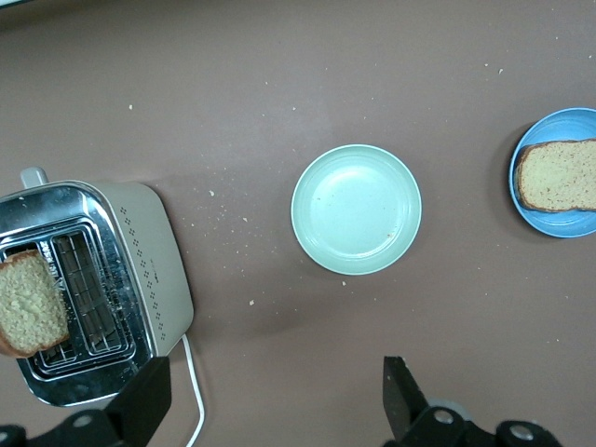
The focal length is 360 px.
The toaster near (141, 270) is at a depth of 41 centimeters.
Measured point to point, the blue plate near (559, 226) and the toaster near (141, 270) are 61 centimeters apart.
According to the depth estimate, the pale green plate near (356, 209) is 56 centimeters from the camera.
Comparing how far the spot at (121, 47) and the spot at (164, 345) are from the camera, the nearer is the spot at (164, 345).
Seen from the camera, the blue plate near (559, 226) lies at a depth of 56 centimeters.
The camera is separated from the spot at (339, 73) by 54 centimeters.
